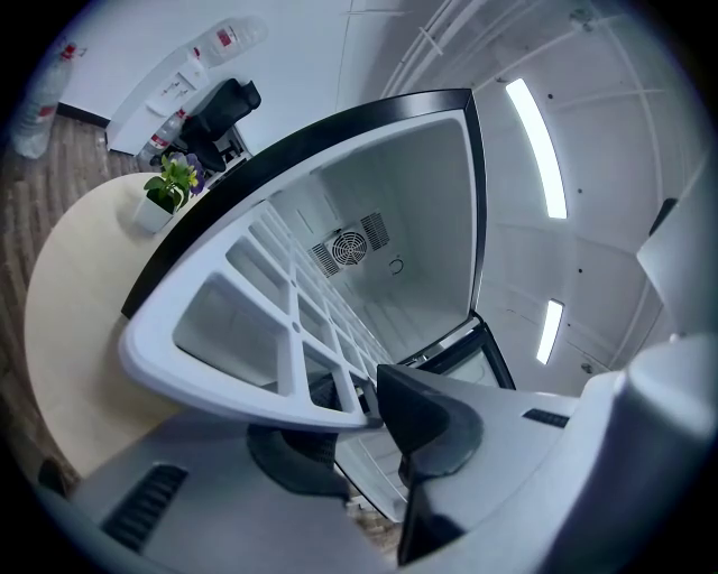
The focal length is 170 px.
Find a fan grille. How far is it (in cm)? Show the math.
Pixel: (346, 250)
Endpoints: (332, 248), (367, 248)
Size in pixels = 367 - 332 = 35 px
Real size ≈ 8.2 cm
Distance from the camera = focal length · real size / size in pixels = 170 · 8.2 / 35 = 39.8 cm
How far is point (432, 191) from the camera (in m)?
0.222
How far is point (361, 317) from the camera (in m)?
0.462
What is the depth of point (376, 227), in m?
0.377
